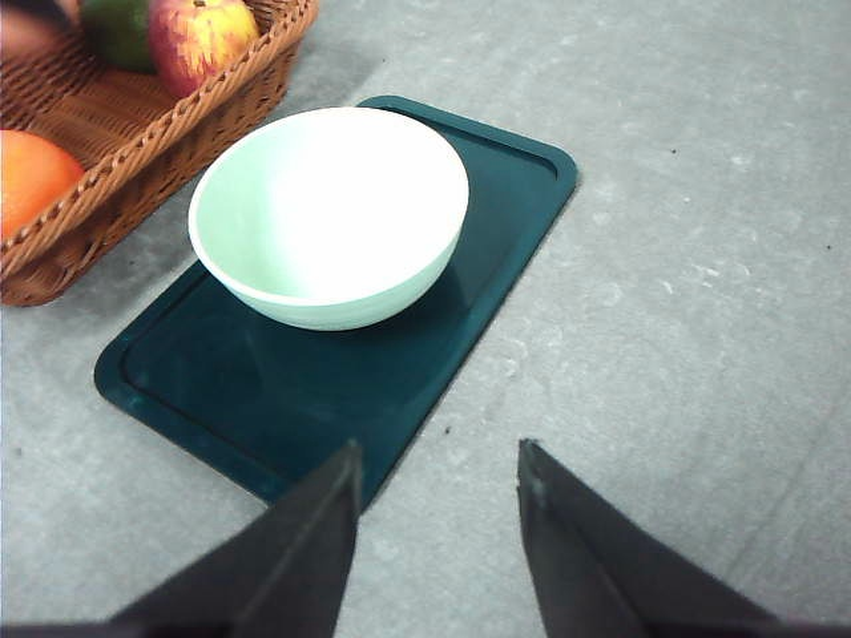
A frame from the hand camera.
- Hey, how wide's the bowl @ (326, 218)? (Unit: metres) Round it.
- 0.13 m
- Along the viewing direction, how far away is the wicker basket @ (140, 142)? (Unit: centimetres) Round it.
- 32 cm
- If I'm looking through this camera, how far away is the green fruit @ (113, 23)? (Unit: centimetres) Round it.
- 40 cm
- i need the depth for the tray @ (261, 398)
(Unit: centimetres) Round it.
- 30 cm
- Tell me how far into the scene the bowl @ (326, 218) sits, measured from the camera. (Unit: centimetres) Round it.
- 34 cm
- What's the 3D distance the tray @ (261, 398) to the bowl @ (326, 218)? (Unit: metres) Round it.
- 0.11 m
